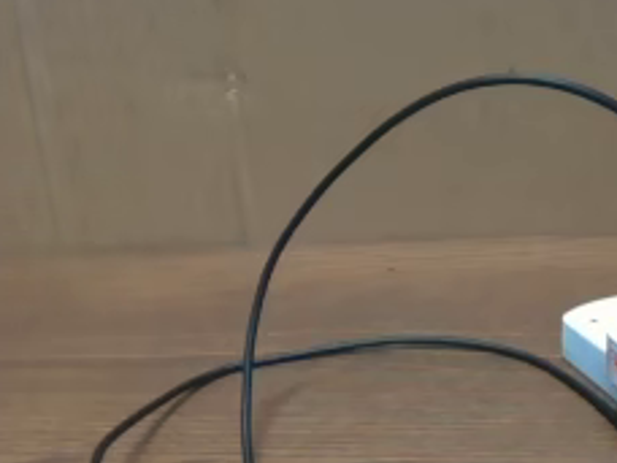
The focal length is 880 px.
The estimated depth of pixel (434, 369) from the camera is 0.472 meters.
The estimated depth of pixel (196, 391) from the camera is 0.481 meters.
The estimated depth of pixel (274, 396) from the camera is 0.467 meters.
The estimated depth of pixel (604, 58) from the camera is 0.570 meters.
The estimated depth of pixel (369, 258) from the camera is 0.617 meters.
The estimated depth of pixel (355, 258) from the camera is 0.620 meters.
